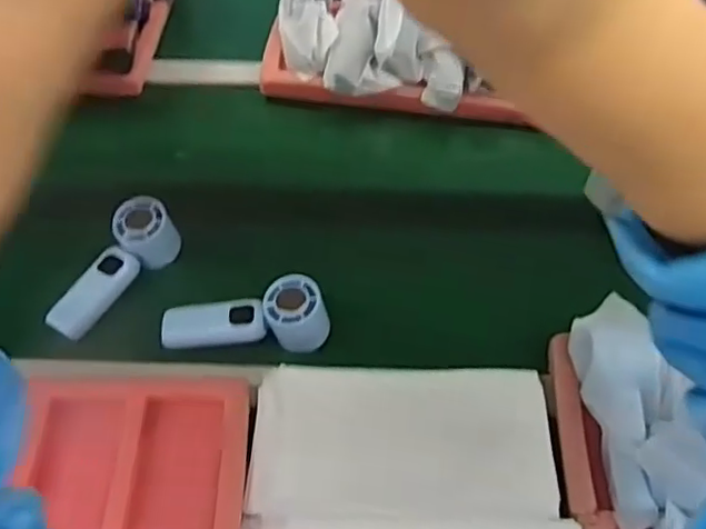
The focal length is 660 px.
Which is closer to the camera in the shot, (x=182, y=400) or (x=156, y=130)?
(x=182, y=400)

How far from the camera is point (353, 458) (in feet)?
1.904

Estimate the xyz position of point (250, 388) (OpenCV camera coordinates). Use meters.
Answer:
(-0.089, 0.107, 0.574)

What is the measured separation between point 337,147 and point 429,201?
0.210 meters

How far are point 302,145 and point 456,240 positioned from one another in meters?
0.284

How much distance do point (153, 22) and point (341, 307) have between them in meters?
0.462

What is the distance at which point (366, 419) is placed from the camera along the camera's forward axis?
0.582m

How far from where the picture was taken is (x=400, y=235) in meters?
0.778

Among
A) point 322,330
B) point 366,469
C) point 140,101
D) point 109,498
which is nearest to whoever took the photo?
point 109,498

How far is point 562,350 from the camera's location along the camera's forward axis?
600 millimetres

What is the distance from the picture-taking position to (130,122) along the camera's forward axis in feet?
2.972

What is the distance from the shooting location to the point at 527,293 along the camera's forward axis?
727 mm

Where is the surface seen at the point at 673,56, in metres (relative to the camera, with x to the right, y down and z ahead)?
(0.089, -0.058, 0.186)

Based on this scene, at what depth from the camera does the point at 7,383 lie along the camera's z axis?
0.946 feet

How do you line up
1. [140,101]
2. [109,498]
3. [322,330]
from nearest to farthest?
1. [109,498]
2. [322,330]
3. [140,101]

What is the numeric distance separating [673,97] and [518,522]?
43.0cm

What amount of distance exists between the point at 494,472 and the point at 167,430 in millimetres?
273

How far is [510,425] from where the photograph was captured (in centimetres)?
54.7

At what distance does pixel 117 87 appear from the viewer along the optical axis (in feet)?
2.689

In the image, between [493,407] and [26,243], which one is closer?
[493,407]

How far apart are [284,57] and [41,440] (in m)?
0.542

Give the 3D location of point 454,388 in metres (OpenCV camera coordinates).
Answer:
(0.088, 0.107, 0.576)

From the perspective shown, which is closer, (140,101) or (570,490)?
(570,490)
